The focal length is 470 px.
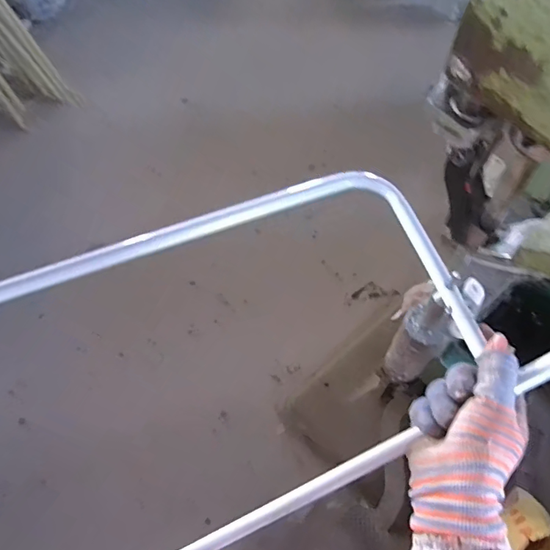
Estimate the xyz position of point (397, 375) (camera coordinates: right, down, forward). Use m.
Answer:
(0.130, 0.107, 0.477)

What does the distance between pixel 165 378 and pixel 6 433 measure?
46.3 cm

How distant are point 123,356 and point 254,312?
16.46 inches

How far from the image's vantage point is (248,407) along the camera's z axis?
1428 millimetres

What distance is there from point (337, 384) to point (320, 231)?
55.6 centimetres

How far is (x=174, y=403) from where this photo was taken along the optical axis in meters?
1.485

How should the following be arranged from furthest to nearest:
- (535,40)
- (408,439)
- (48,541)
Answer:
(48,541) → (408,439) → (535,40)

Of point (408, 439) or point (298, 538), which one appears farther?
point (298, 538)

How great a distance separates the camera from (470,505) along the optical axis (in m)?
0.256

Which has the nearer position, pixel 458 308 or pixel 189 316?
pixel 458 308

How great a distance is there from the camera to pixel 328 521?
1.107 m

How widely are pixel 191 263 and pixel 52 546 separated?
900mm

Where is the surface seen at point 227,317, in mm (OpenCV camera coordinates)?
(-144, 141, 1495)

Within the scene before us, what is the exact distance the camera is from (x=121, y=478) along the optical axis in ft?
4.588

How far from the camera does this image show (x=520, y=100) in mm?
180

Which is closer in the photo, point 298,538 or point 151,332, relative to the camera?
point 298,538

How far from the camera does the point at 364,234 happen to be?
149.4cm

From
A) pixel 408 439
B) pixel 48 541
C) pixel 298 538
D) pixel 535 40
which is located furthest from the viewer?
pixel 48 541

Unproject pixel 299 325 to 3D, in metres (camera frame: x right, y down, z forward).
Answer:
(0.081, 0.169, 1.497)

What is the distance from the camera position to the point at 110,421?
4.748ft

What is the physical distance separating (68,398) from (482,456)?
4.655 feet

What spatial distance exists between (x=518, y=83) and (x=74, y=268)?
322mm

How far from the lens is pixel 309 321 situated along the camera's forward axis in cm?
149.5
